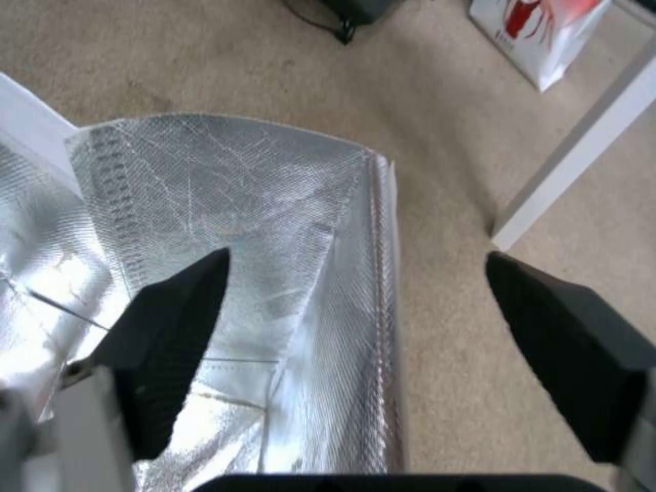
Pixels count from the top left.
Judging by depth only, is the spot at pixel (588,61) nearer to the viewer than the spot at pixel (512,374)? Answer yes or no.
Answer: No.
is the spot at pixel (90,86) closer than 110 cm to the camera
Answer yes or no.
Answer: Yes.
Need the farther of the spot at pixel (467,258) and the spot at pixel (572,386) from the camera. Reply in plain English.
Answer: The spot at pixel (467,258) is further away.
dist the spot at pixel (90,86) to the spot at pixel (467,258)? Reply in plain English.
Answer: About 60.4 cm, straight-line.
